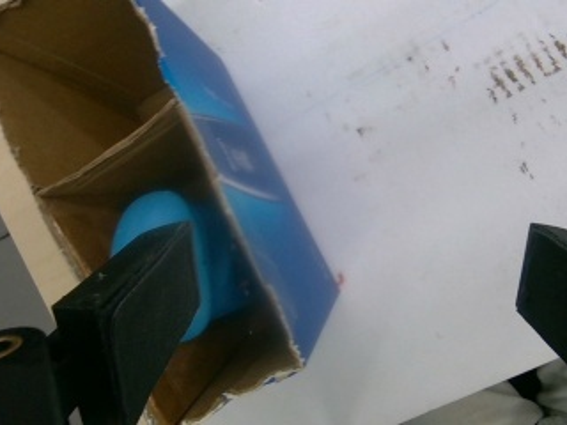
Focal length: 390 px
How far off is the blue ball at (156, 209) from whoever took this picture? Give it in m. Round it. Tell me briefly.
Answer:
Around 0.21 m.
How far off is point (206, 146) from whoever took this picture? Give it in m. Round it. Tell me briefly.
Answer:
Around 0.21 m.
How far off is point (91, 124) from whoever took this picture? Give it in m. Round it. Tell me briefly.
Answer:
Around 0.30 m.
